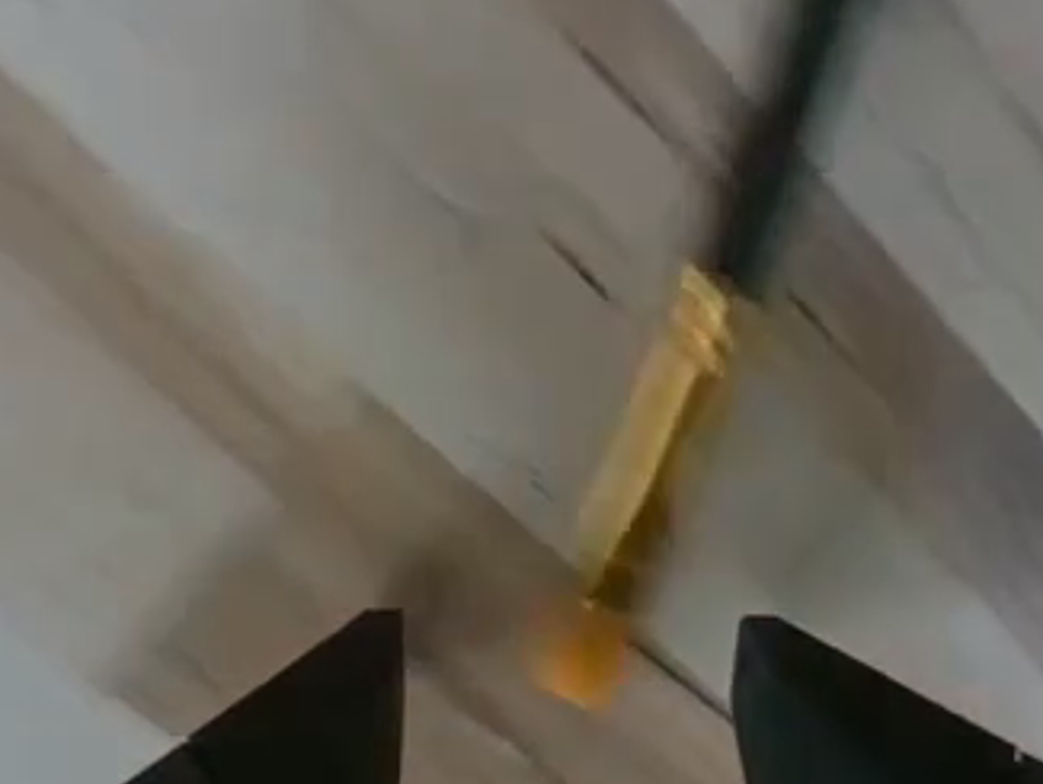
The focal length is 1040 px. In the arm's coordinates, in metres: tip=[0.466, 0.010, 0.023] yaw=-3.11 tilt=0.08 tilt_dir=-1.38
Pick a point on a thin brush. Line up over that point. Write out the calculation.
Thin brush: pixel (654, 446)
Where the gripper would land: (573, 652)
Offset right in the image: about 0.009 m
Offset up in the image: about 0.024 m
Image right, in the arm's axes = (cos(yaw), sin(yaw)) = (cos(-3.11), sin(-3.11)) = (-1.000, -0.032)
Image up, in the arm's axes = (-sin(yaw), cos(yaw)) = (0.032, -1.000)
Move = offset right * image right + offset up * image up = 0.009 * (-1.000, -0.032) + 0.024 * (0.032, -1.000) = (-0.008, -0.024) m
New position = tip + move = (0.466, 0.010) + (-0.008, -0.024) = (0.458, -0.014) m
Distance to move = sqrt((-0.008)^2 + (-0.024)^2) = 0.025 m
Lined up before the move (within 0.02 m)? 0.025 >= 0.02, so no
